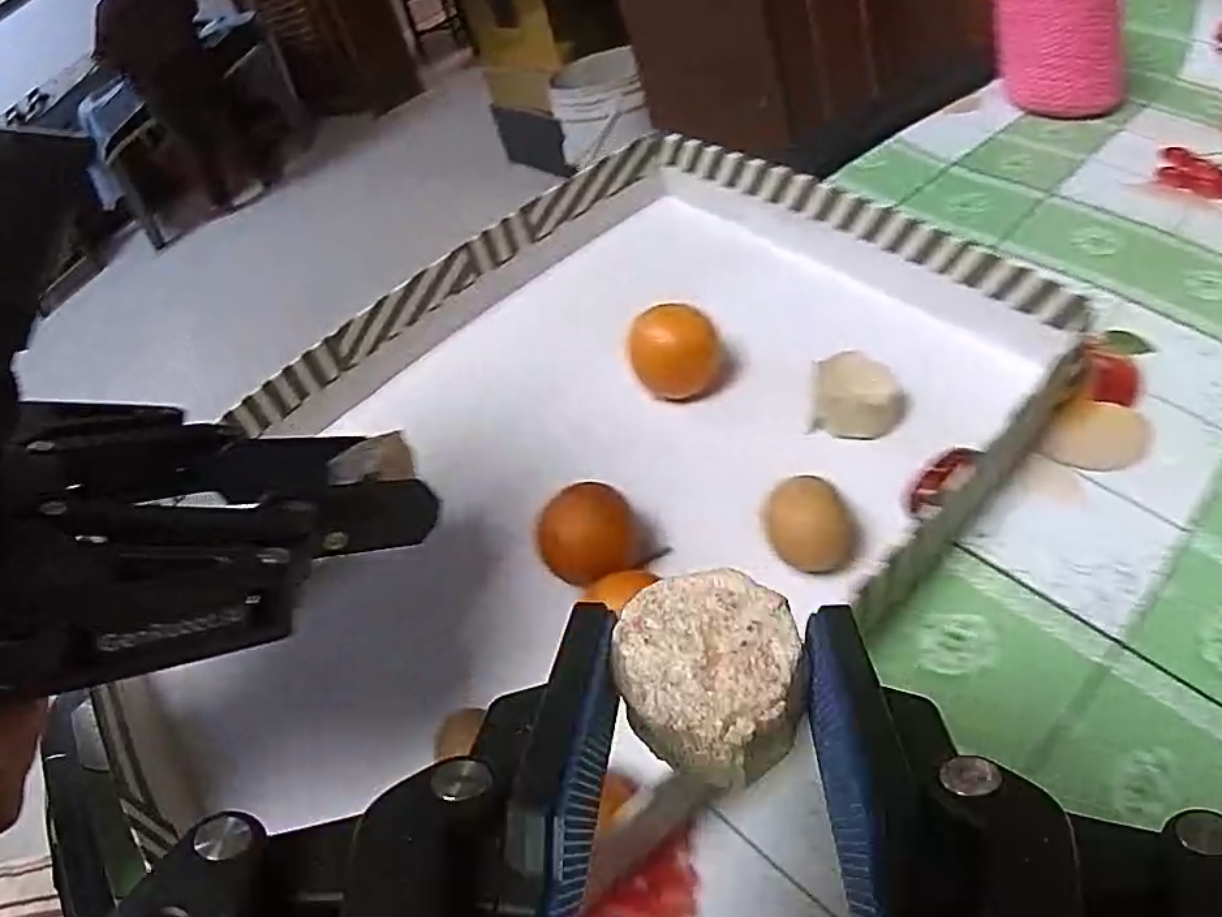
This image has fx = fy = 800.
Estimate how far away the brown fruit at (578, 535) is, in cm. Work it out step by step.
True size ~ 2.9 cm
Edges: (540, 551), (631, 513)
Size in pixels = sqrt((631 - 540)**2 + (551 - 513)**2) = 99 px
Distance = focal length * true size / size in pixels = 800 * 2.9 / 99 = 23.4 cm
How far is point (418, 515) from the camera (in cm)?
21.1
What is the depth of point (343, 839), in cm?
7.0
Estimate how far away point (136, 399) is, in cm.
199.8
